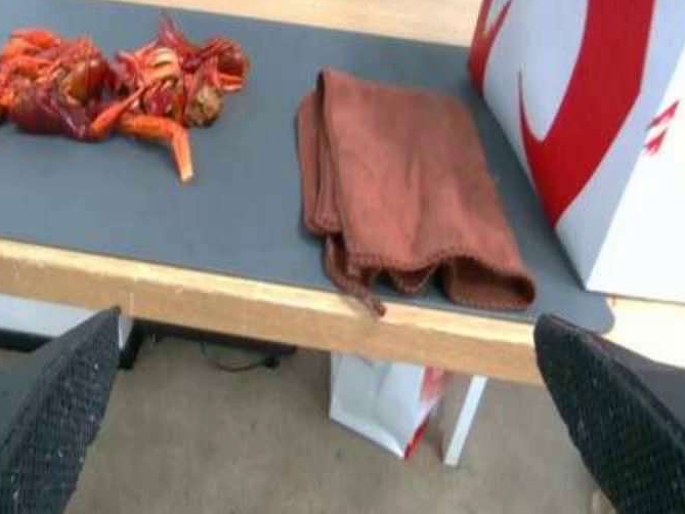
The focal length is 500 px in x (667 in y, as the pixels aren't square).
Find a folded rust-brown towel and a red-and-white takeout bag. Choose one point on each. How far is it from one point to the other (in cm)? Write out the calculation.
Folded rust-brown towel: at (400, 182), depth: about 32.4 cm
Red-and-white takeout bag: at (649, 105), depth: about 24.5 cm
Difference in the image plane: about 10.6 cm
Depth difference = 32.4 - 24.5 = 7.9 cm
Total distance = sqrt(difference in the image plane^2 + depth difference^2) = sqrt(10.6^2 + 7.9^2) = 13.2 cm
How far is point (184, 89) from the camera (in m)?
0.39
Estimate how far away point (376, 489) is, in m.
1.05
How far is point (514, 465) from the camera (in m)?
1.11
